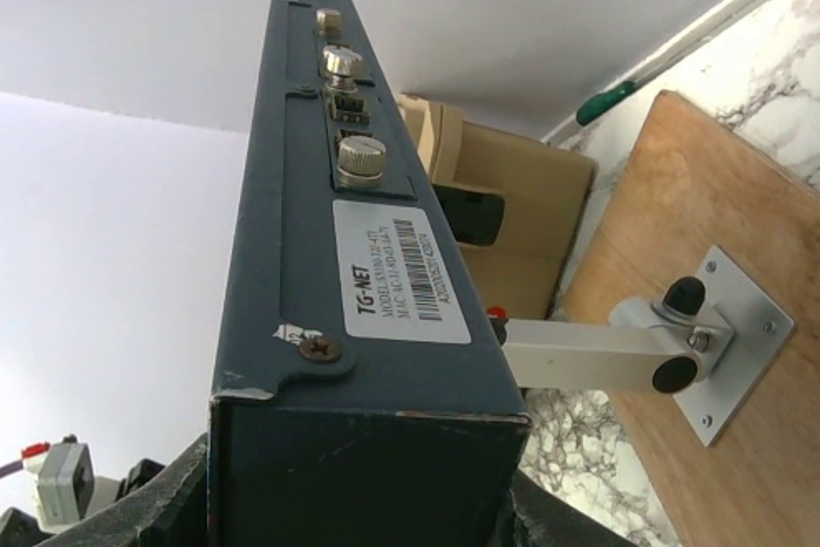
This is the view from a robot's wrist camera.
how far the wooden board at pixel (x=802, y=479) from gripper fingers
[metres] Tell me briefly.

My estimate: 0.311 meters.

